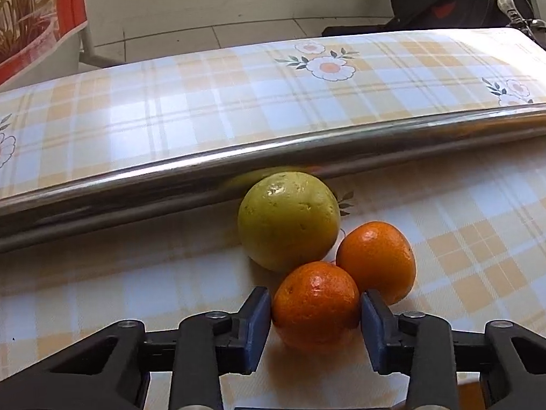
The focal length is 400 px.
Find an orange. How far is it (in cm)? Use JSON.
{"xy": [377, 261], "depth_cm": 16.8}
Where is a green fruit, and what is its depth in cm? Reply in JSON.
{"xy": [288, 226], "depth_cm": 17.0}
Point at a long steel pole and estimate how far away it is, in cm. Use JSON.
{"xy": [266, 160], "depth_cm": 20.0}
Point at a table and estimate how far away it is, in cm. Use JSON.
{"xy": [508, 214], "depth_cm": 23.6}
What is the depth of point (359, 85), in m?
0.299
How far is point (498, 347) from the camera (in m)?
0.080
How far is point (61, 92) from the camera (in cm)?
25.5
